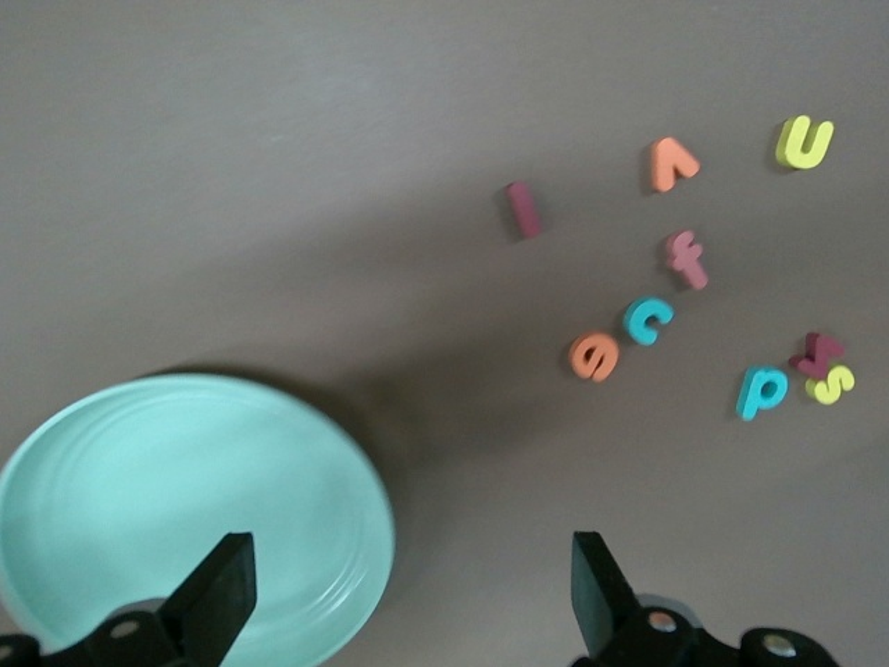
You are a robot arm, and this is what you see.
Q: How far does the hand have to reach forward to get level with the plate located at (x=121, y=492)? Roughly is fine.
A: approximately 116 mm
Q: Is the plate rightward of where the gripper currently is?
A: no
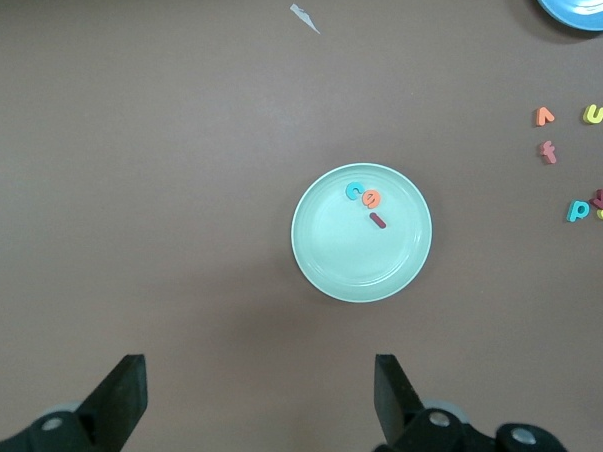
Q: How far does the hand have to reach forward to get level with the plate located at (x=357, y=261)? Roughly is fine.
A: approximately 396 mm
Q: Is the plate located at (x=357, y=261) rightward of where the gripper currently is?
A: yes
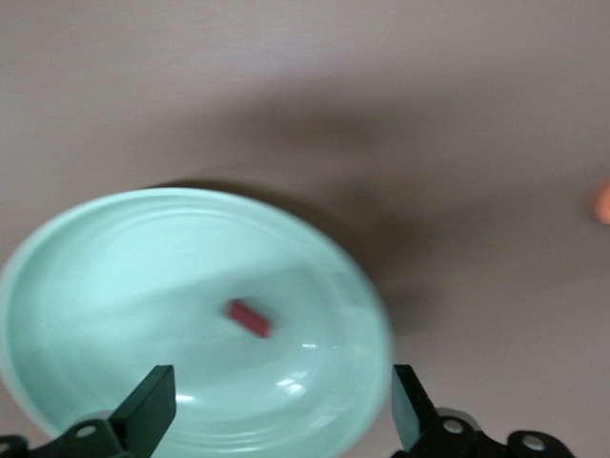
Q: How far does the hand have to reach forward to get level with the green plate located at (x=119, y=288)? Roughly is fine.
A: approximately 28 mm
Q: Is the green plate rightward of where the gripper currently is?
A: no
